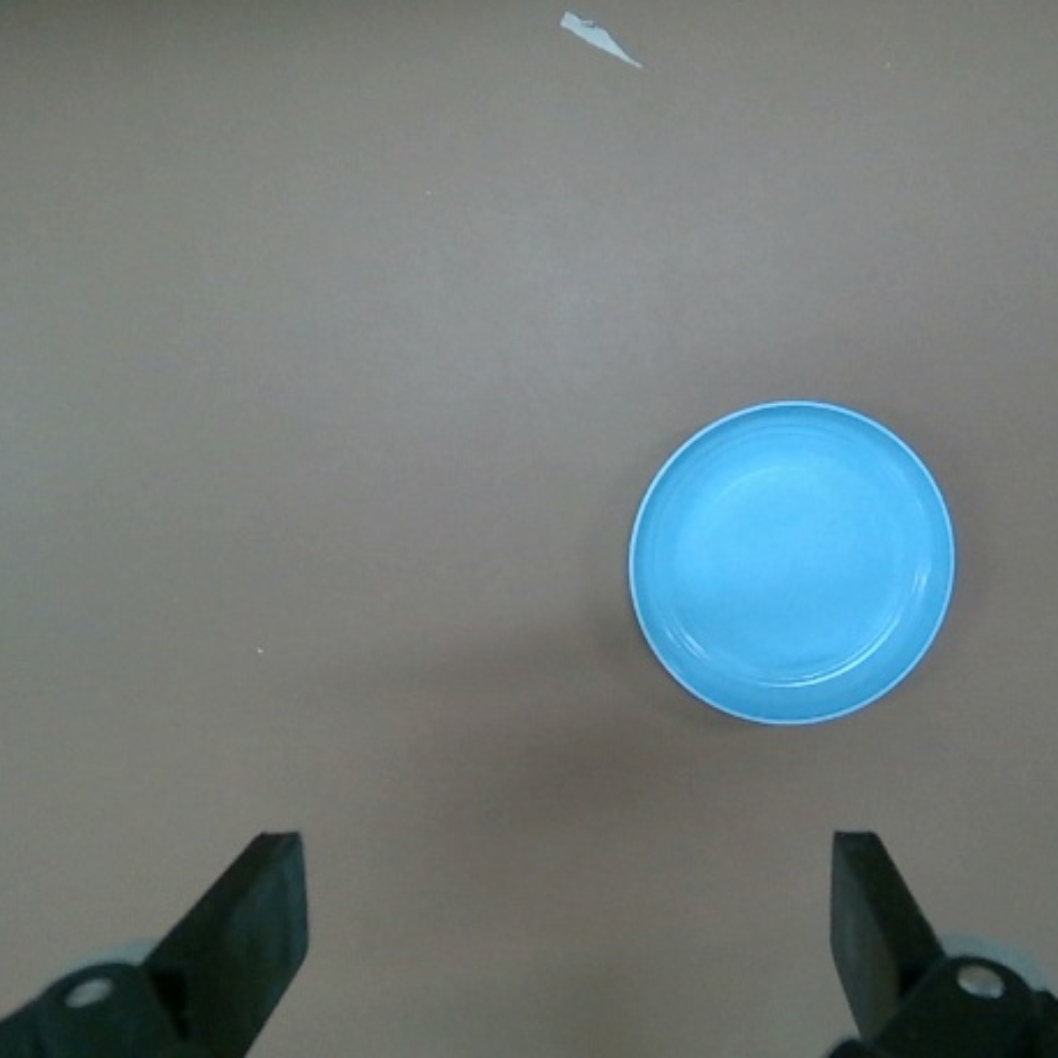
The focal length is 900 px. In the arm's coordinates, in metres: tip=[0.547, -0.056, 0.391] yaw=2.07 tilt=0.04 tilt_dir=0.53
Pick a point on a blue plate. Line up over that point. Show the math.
Blue plate: at (791, 561)
Going straight down, the gripper lands at: (610, 534)
Error right in the image ≈ 0.113 m
Error up in the image ≈ -0.019 m
Image right, in the arm's axes = (cos(yaw), sin(yaw)) = (cos(2.07), sin(2.07)) = (-0.479, 0.878)
Image up, in the arm's axes = (-sin(yaw), cos(yaw)) = (-0.878, -0.479)
Move = error right × image right + error up × image up = 0.113 × (-0.479, 0.878) + (-0.019) × (-0.878, -0.479) = (-0.037, 0.108) m
New position = tip + move = (0.547, -0.056) + (-0.037, 0.108) = (0.510, 0.052) m
Distance to move = √((-0.037)² + 0.108²) = 0.114 m
Already lined up (within 0.02 m)? 0.114 ≥ 0.02, so no
